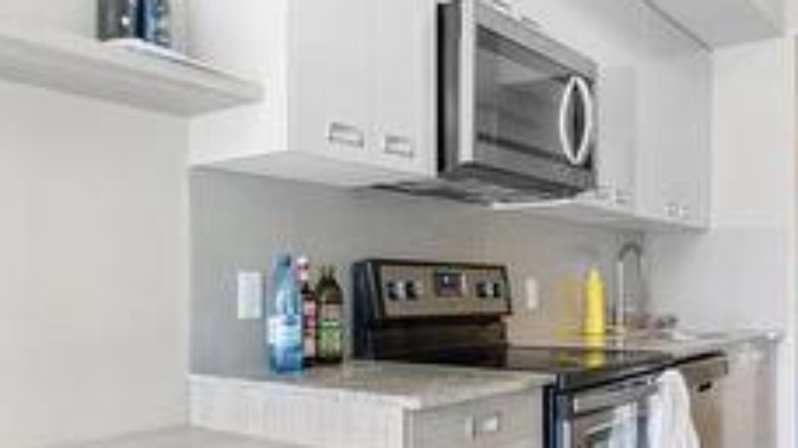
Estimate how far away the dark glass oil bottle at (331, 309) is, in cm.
203.3
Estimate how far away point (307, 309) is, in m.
1.984
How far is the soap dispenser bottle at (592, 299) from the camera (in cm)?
324.4
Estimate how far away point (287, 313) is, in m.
1.858
